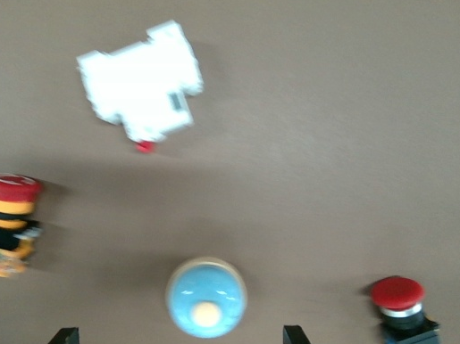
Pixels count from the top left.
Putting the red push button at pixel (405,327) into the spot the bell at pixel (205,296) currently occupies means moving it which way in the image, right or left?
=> left
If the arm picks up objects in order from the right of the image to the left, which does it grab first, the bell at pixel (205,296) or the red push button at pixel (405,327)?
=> the red push button
